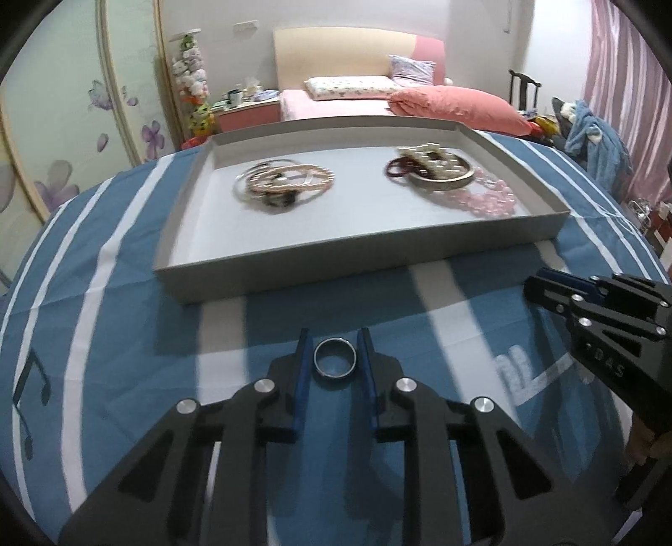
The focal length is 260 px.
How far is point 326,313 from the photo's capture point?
0.450 feet

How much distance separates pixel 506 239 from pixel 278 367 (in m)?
0.171

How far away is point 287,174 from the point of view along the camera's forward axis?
0.227 m

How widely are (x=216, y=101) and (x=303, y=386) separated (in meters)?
2.234

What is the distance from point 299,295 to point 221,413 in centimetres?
8.5

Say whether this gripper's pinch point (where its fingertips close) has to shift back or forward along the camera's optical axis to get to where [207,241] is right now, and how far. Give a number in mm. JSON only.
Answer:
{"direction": "forward", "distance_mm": 41}

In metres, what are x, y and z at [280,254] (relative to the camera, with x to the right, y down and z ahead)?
(-0.026, -0.009, 0.122)

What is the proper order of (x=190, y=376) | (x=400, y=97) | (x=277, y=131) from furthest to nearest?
1. (x=400, y=97)
2. (x=277, y=131)
3. (x=190, y=376)

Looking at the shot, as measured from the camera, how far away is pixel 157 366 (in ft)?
0.369

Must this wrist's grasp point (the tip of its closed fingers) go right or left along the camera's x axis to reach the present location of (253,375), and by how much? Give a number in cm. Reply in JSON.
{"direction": "left", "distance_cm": 3.9}

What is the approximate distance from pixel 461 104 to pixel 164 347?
52.59 inches

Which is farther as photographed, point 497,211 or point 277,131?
point 277,131

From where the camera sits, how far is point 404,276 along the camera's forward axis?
5.98 inches

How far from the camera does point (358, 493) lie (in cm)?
7.9

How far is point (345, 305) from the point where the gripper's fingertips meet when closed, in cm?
2.1

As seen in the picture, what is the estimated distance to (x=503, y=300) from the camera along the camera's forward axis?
140 millimetres

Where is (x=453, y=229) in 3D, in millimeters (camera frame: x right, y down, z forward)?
(67, -25, 134)

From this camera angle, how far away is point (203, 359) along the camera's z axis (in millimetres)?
118

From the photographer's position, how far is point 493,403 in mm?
62

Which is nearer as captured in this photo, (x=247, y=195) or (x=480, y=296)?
(x=480, y=296)

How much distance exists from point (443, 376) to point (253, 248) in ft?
0.454

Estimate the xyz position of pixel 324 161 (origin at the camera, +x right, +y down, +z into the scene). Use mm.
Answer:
(-10, -112, 242)

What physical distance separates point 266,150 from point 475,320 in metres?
0.257

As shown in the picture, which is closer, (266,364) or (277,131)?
(266,364)

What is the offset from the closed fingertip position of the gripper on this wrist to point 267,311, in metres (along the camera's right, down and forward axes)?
(-0.037, -0.014, 0.007)

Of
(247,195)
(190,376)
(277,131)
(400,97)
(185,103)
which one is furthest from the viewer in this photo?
(185,103)

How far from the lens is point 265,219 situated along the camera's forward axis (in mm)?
185
